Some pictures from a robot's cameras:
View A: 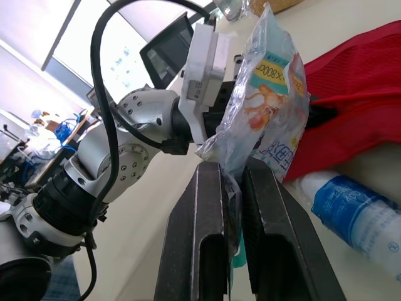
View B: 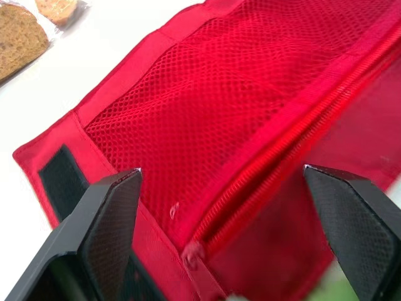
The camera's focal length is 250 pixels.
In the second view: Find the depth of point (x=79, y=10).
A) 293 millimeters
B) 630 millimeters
A
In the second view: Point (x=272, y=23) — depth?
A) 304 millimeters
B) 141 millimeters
B
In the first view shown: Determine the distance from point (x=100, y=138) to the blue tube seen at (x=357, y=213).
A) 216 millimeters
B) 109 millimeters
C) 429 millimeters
A
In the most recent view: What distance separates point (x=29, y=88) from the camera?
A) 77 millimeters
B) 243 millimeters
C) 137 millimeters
B
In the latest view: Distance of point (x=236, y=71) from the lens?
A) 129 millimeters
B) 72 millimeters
A
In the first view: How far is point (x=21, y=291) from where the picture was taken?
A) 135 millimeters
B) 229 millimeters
B
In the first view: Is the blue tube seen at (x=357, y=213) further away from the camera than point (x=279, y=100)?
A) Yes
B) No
A
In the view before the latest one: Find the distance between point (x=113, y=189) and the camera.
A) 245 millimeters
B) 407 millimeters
A
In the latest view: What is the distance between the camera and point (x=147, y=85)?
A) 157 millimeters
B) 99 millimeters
A
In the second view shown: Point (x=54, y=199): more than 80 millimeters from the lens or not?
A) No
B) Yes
B
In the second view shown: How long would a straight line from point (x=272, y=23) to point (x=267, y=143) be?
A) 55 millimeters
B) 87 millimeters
B
